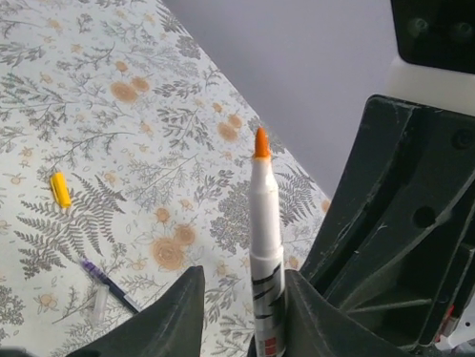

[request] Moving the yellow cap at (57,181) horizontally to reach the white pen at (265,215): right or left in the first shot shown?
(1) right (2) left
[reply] (1)
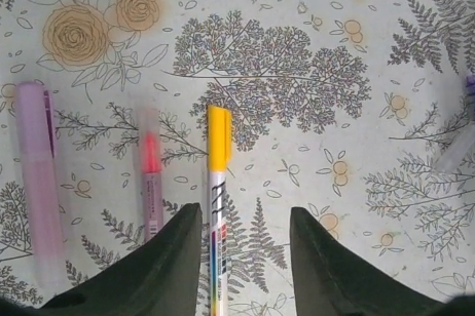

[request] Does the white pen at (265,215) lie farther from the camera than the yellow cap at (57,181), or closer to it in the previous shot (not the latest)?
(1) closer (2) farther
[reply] (1)
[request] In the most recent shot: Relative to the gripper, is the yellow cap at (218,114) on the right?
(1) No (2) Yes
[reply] (1)
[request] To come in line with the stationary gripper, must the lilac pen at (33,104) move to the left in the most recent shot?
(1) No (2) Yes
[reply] (1)
